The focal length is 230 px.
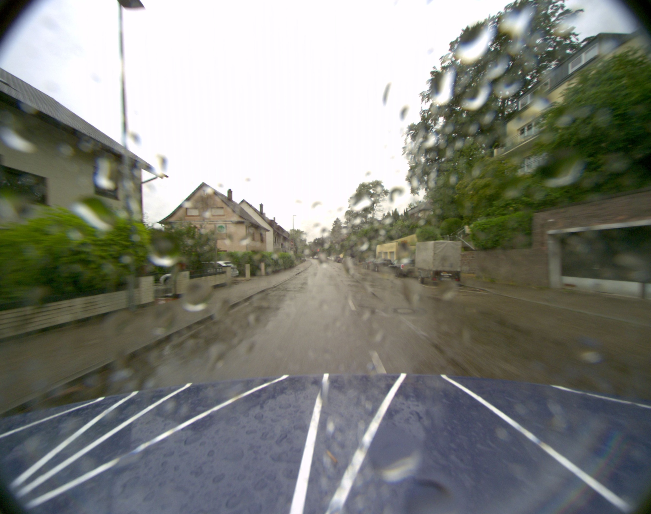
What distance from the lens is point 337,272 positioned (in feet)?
83.9

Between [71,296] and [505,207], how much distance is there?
62.9 ft

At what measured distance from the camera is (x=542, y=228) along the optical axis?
978cm

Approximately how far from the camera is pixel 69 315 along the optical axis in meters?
5.18

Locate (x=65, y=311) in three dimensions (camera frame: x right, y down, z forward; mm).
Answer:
(-5817, 1148, 5095)

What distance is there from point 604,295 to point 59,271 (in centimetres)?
1614

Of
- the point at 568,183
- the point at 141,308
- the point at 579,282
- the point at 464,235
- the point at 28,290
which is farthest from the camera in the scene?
the point at 464,235

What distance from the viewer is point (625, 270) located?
750 centimetres

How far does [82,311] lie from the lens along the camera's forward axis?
5.44 metres

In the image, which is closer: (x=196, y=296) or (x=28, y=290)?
(x=28, y=290)

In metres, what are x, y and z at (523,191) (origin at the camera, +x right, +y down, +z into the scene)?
(11.66, -4.00, 13.52)

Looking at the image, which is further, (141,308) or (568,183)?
(568,183)

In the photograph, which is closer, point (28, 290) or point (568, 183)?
point (28, 290)

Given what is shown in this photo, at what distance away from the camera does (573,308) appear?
7347 mm

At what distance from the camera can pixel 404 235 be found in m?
43.7

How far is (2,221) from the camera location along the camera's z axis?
7442 millimetres

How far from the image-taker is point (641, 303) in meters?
7.08

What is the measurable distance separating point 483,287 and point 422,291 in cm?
389

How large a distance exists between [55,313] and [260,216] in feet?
136

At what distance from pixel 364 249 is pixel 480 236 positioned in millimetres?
36272

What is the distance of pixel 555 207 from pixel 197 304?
1963 cm

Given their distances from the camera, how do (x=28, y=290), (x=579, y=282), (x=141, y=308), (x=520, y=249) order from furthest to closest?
1. (x=520, y=249)
2. (x=579, y=282)
3. (x=141, y=308)
4. (x=28, y=290)

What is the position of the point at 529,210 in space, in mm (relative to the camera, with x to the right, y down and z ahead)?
(11851, -2881, 13388)
